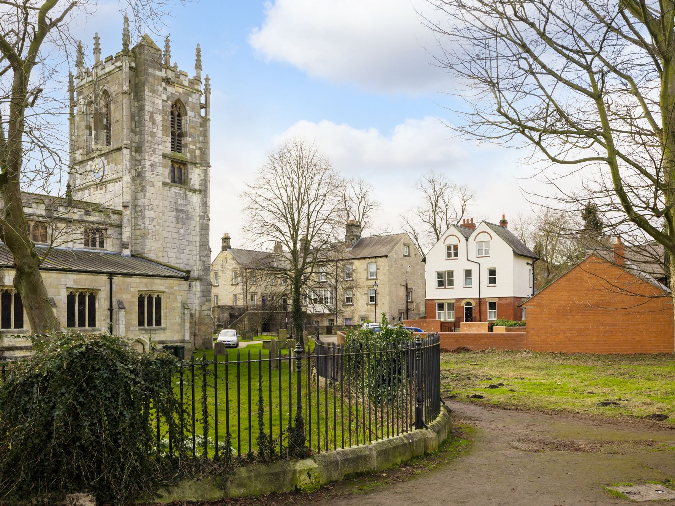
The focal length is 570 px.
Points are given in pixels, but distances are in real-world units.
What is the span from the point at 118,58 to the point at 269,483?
3248cm

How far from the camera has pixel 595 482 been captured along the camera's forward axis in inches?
278

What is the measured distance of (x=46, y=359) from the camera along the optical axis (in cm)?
545

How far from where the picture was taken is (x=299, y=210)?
1310 inches

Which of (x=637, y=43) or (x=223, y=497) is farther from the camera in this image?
(x=637, y=43)

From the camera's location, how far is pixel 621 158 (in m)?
14.2

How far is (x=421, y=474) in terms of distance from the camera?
24.0ft

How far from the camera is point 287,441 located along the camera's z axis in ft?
22.9

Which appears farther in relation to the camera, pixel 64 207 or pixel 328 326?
pixel 328 326

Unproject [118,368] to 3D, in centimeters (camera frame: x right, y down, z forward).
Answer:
(-211, 112, 541)

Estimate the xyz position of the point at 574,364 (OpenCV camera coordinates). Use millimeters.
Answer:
(9855, 4638, 23808)

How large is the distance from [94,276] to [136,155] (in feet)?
33.8

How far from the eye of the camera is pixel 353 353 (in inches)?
295

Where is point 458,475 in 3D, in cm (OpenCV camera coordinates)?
(155, 287, 732)

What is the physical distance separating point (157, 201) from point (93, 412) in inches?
1153

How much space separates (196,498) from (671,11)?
1463cm

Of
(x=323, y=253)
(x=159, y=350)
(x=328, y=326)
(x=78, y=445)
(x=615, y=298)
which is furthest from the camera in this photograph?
(x=328, y=326)

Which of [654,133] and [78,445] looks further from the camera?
[654,133]

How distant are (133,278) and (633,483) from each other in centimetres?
2380

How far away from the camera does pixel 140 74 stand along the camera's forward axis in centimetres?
3296

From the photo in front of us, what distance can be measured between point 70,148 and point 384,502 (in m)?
7.78

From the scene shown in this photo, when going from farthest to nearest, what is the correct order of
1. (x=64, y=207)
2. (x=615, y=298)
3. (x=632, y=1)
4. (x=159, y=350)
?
1. (x=615, y=298)
2. (x=64, y=207)
3. (x=632, y=1)
4. (x=159, y=350)

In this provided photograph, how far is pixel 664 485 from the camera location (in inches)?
272
